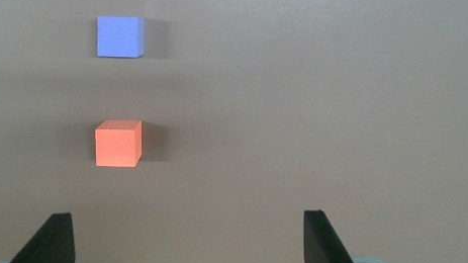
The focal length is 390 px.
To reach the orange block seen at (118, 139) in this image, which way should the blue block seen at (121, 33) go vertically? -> down
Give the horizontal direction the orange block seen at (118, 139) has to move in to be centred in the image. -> right
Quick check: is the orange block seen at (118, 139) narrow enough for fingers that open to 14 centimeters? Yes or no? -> yes
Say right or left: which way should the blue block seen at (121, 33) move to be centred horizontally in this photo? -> right
